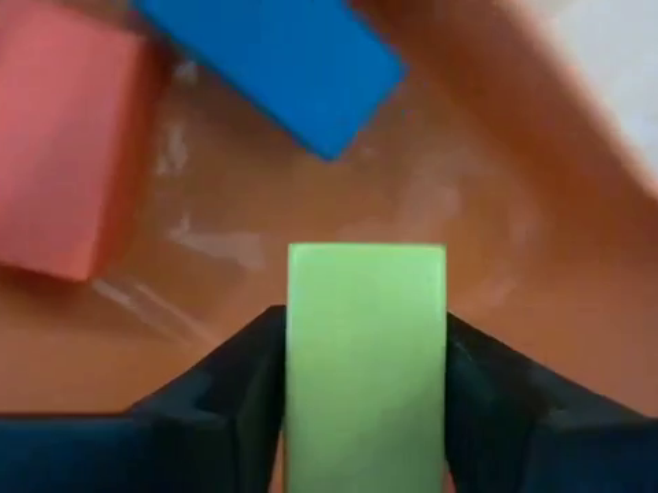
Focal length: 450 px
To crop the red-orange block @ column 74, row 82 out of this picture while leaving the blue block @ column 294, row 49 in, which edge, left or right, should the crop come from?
left
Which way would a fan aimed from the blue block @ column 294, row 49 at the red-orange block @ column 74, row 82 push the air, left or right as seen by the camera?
left
